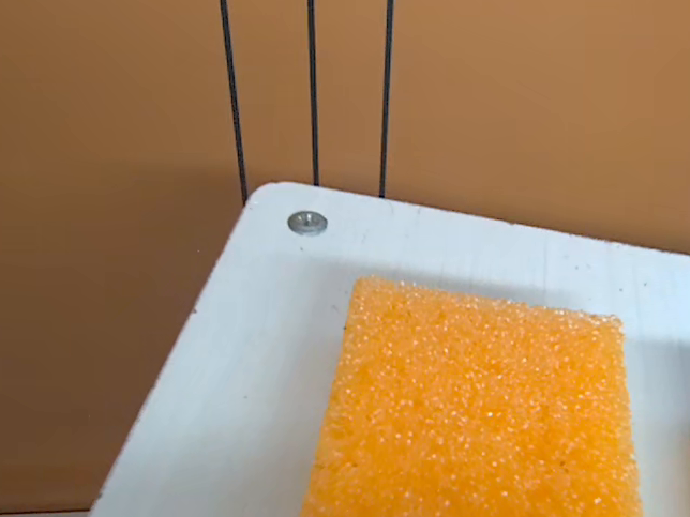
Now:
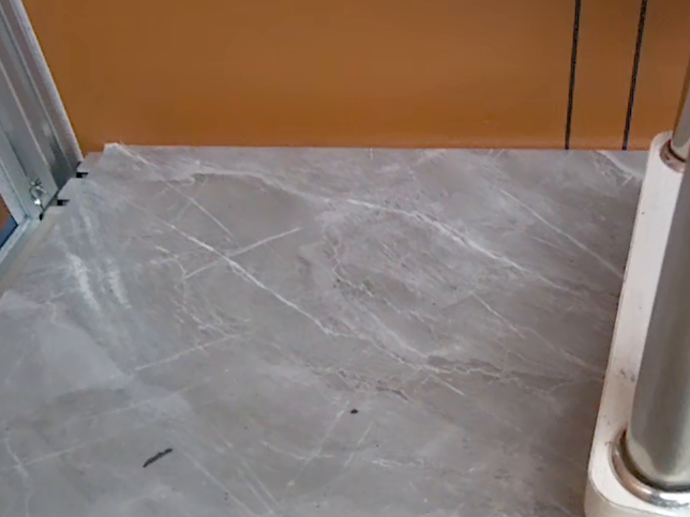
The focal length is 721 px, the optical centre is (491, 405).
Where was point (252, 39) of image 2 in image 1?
out of view
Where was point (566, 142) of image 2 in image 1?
hidden
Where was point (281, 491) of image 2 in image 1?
out of view
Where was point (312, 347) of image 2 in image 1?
out of view
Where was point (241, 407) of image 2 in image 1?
out of view
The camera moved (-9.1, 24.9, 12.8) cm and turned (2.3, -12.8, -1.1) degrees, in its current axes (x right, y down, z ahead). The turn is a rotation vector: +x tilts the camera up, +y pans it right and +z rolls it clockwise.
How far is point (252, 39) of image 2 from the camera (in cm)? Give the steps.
Same point in image 1: out of view, so can't triangulate
Depth by eye ≈ 42.9 cm
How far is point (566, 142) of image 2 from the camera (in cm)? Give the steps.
Same point in image 1: hidden, so can't triangulate
Depth by eye ≈ 47.0 cm
